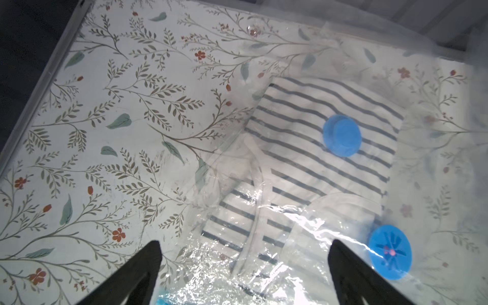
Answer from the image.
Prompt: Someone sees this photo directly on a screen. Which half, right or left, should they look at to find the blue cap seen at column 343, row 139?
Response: right

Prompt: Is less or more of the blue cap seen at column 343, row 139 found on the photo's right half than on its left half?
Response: more

